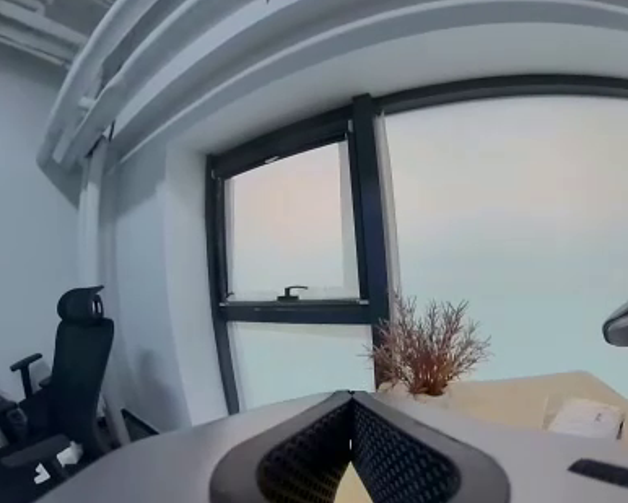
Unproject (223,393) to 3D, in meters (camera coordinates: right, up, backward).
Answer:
(-0.551, -0.818, -1.296)

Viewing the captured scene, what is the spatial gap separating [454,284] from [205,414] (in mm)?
1415

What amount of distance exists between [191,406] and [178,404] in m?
0.127

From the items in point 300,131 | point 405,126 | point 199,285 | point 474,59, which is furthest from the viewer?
point 199,285

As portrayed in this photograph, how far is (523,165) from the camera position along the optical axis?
0.732 metres

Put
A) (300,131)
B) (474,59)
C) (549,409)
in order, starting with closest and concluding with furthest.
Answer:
(549,409) → (474,59) → (300,131)

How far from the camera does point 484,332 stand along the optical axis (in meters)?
0.786

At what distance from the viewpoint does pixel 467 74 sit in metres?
0.749

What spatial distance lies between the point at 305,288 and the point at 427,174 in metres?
0.734

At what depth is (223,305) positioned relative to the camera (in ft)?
4.327

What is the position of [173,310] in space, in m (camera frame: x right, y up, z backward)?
(-0.692, -0.273, -1.124)

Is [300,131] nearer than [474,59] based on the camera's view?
No

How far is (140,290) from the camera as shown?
128.6cm

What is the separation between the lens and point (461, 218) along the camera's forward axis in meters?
0.847

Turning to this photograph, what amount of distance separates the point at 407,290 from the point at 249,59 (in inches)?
47.26

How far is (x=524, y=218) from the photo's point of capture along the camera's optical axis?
728 mm

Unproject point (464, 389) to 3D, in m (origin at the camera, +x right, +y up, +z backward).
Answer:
(0.385, -0.360, -0.508)

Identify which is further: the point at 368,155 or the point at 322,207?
the point at 322,207

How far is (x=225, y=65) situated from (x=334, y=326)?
50.63 inches

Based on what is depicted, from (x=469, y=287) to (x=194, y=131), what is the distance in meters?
1.422

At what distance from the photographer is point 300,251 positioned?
115.8cm

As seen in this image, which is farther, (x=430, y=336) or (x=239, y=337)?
(x=239, y=337)

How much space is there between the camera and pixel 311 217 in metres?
1.130
